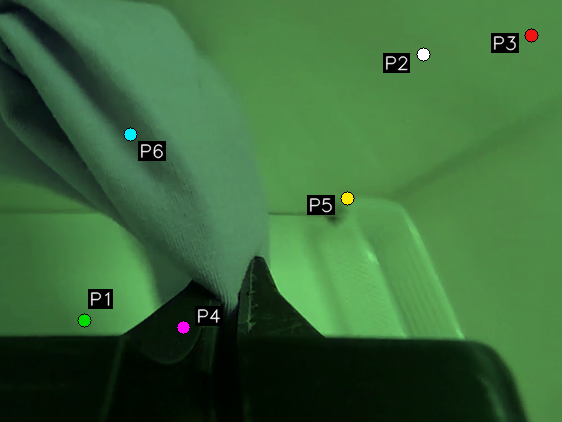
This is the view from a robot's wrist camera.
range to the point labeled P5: 32 in
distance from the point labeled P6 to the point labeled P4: 2 in
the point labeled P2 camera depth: 19 in
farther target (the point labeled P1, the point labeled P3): the point labeled P3
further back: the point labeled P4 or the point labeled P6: the point labeled P6
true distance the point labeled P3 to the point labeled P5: 15 in
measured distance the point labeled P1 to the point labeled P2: 18 in
